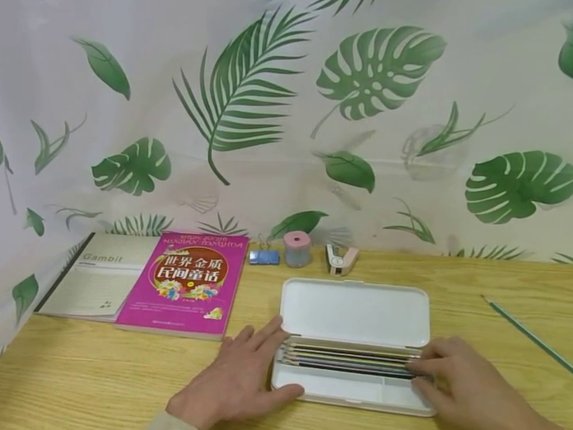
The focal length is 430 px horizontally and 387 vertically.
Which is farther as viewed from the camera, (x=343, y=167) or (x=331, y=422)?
(x=343, y=167)

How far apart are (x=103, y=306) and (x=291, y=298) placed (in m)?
0.294

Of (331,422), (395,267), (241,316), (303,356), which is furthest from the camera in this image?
(395,267)

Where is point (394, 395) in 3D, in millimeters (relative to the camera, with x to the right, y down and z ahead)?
(130, 244, 539)

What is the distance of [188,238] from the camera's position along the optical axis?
77.1 cm

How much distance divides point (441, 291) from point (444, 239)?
0.097 m

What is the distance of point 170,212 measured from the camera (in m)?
0.751

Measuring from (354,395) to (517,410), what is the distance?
0.172 m

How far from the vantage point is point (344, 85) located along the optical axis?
0.530 meters

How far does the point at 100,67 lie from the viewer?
513mm

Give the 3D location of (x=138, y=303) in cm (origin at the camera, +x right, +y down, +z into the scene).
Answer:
(-23.1, 15.2, 64.8)

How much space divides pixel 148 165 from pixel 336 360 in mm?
427

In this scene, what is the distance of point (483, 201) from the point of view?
2.182 ft

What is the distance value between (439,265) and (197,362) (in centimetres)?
42.5

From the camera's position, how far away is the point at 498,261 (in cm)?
74.8

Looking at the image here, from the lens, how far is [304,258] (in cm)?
72.4

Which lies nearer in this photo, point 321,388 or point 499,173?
point 321,388

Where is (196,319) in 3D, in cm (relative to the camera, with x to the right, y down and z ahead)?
(-13.4, 17.1, 62.4)

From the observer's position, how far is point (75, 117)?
1.841ft

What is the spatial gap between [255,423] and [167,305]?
0.747 feet

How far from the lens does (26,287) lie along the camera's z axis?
61.1 cm

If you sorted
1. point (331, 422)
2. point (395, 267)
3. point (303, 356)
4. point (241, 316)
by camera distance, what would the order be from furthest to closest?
point (395, 267) > point (241, 316) > point (303, 356) > point (331, 422)

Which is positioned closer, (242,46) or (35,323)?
(242,46)
